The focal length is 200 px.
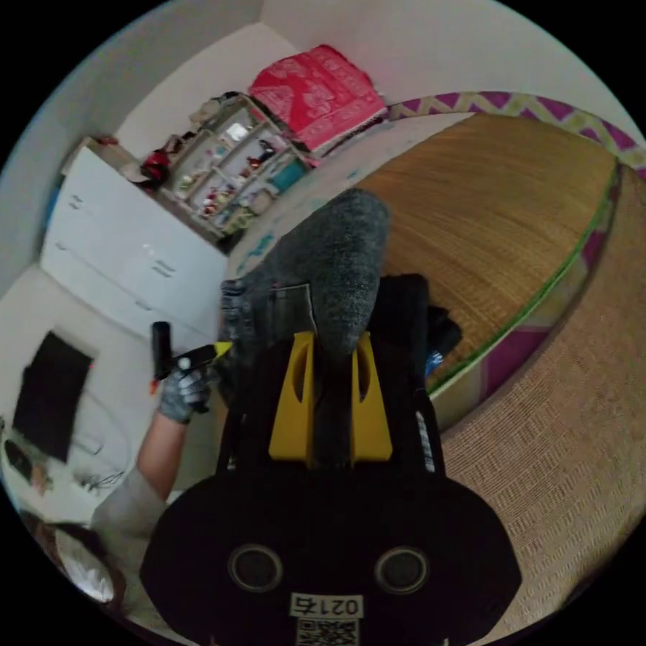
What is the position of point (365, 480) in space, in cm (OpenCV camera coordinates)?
(1.1, 4.2, 4.5)

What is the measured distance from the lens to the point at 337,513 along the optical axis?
0.04 meters

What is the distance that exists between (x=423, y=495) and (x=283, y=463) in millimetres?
43

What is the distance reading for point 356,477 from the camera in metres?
0.05

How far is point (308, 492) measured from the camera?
43 millimetres

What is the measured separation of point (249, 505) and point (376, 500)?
3.3cm

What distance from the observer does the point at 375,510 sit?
0.04 m

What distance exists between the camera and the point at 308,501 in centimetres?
4.1

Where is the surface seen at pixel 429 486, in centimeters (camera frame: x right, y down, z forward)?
(2.9, 4.5, 4.1)

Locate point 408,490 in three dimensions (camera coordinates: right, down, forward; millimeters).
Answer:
(22, 44, 41)

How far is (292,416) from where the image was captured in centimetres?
7.0

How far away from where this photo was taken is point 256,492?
4.3 cm

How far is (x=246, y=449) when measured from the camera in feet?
0.19

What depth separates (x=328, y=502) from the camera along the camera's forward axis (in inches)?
1.58
